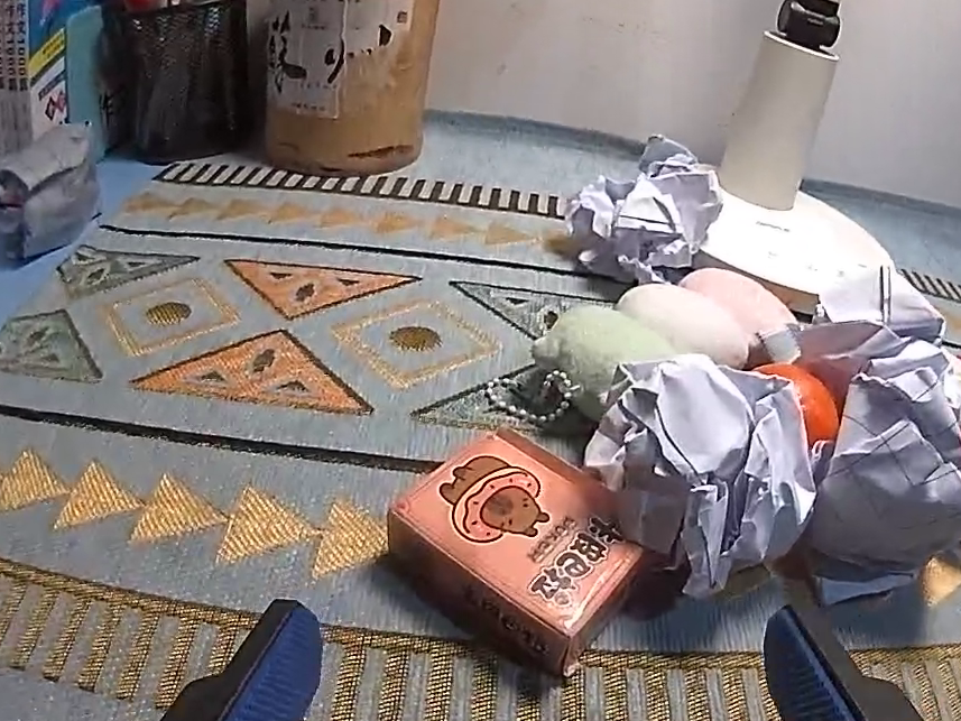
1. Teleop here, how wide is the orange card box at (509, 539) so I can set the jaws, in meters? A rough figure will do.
About 0.06 meters.
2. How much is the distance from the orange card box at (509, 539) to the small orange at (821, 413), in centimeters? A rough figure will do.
About 10 centimeters.
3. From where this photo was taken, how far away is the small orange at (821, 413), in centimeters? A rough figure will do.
About 19 centimeters.
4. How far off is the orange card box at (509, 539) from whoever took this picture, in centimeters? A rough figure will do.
About 16 centimeters.
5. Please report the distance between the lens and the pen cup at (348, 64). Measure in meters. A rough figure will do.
About 0.31 meters.
